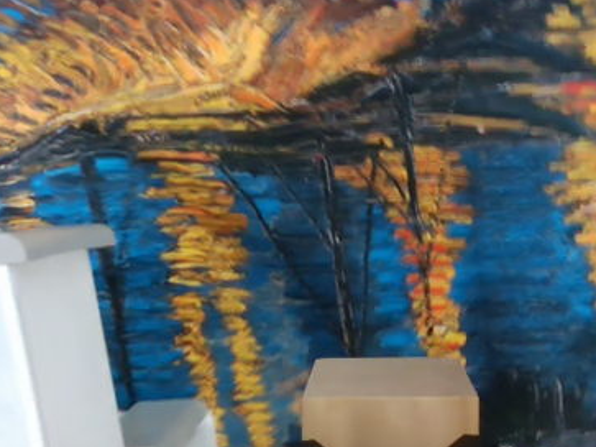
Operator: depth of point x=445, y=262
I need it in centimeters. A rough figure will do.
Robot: ~45 cm.
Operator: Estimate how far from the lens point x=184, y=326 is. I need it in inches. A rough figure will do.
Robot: ~19 in.
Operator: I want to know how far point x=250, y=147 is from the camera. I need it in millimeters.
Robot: ~465 mm.
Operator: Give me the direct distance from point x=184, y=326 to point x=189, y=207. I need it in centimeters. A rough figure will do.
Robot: ~7 cm.
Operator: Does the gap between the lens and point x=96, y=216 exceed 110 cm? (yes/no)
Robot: No.
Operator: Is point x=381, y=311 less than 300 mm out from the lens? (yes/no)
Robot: No.
